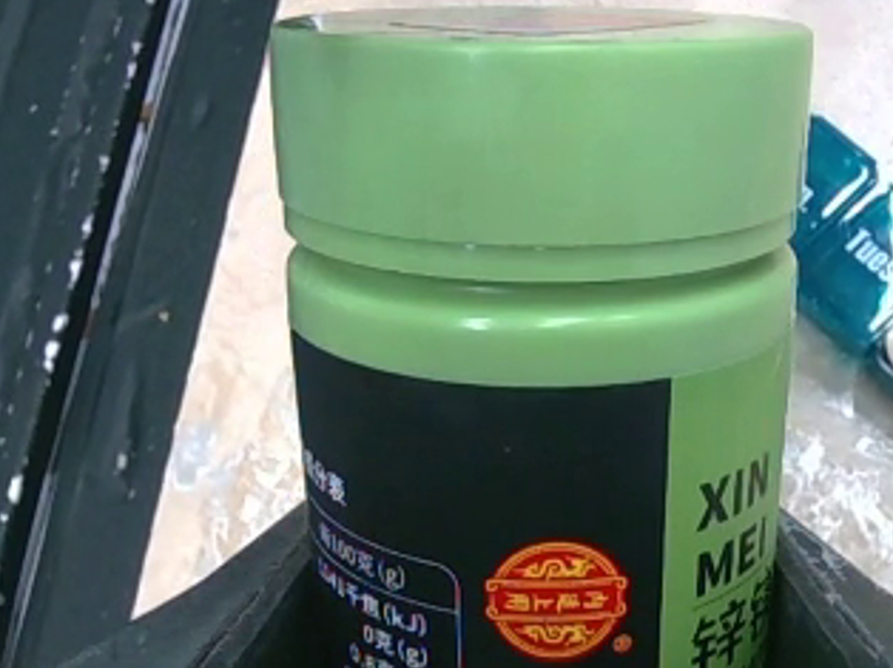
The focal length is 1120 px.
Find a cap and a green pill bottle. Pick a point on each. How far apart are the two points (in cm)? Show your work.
Cap: at (462, 143), depth ≈ 8.3 cm
Green pill bottle: at (538, 200), depth ≈ 8.4 cm
Gap across the image ≈ 0.7 cm
Depth gap = 8.4 − 8.3 = 0.1 cm
Straight-line distance = √(gap across the image² + depth gap²) = √(0.7² + 0.1²) = 0.7 cm
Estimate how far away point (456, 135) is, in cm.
8.3
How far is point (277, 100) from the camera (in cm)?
9.5
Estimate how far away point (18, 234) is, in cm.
33.5
